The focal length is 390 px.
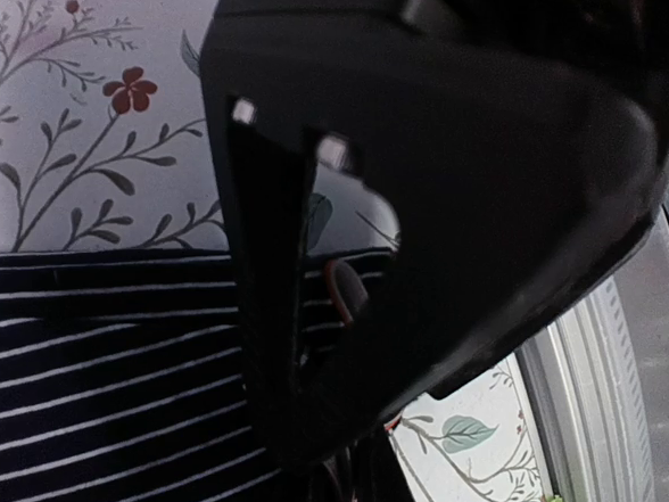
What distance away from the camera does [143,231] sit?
9.7 cm

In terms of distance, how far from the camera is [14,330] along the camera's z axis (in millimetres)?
70

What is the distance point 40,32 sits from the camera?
91 mm

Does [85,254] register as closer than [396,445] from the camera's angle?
Yes

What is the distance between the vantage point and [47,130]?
8.8cm

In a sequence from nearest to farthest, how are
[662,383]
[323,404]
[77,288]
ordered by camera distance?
[323,404] < [77,288] < [662,383]

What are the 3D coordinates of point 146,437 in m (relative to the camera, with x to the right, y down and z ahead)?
(-0.047, 0.047, 0.081)

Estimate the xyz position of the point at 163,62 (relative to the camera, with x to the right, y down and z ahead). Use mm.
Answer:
(-59, -64, 113)

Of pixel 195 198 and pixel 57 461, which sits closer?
pixel 57 461

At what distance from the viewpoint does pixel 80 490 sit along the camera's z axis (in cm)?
6.7

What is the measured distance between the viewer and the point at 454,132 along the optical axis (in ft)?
0.098

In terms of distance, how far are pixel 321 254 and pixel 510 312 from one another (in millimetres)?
93

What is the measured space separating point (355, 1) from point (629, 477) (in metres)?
0.344

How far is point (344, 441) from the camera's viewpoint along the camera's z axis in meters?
0.061

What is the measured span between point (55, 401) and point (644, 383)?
1.278 ft

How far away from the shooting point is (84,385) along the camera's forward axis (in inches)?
3.04

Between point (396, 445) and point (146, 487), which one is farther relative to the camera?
point (396, 445)

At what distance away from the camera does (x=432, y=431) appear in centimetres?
12.6

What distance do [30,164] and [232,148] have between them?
72 mm

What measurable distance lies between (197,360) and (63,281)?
0.134 ft

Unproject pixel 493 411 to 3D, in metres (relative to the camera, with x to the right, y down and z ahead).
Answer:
(0.066, 0.068, 0.144)

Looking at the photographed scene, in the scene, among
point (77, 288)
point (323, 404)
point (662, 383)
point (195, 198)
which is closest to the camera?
point (323, 404)
